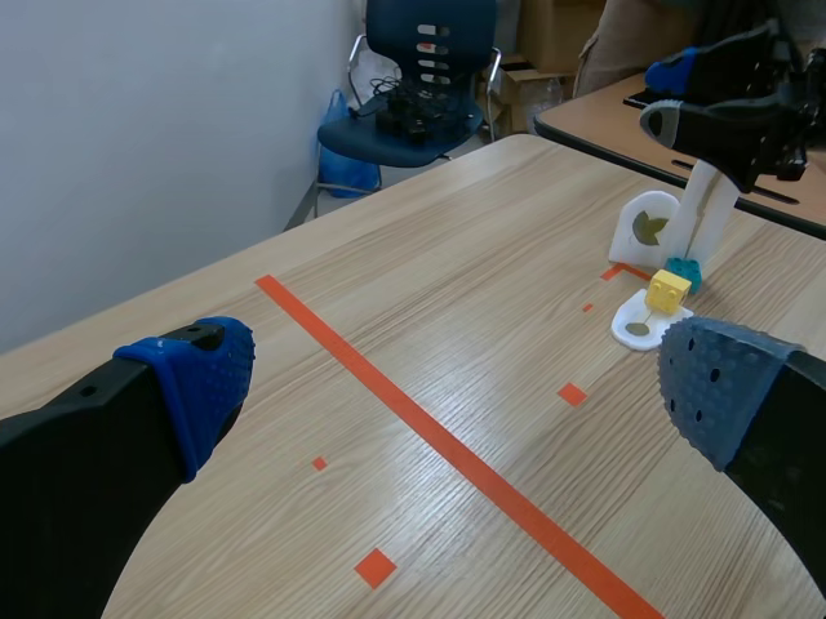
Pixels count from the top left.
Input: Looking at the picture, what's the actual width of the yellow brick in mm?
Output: 33 millimeters.
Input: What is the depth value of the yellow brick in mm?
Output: 492 millimeters.
